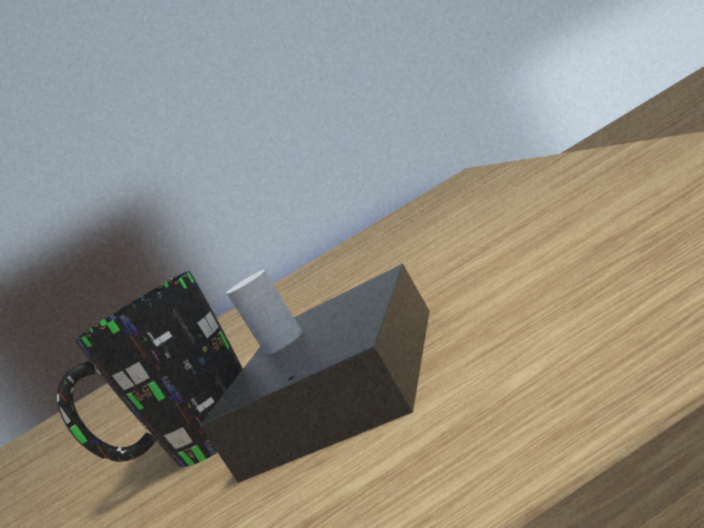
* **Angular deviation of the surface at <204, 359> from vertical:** 5 deg
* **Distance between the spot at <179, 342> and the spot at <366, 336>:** 5.6 inches
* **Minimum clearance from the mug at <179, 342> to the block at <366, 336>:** 0.7 inches
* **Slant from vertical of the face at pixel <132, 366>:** 4 deg
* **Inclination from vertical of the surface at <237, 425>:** 0 deg
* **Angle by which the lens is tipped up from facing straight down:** 80 deg
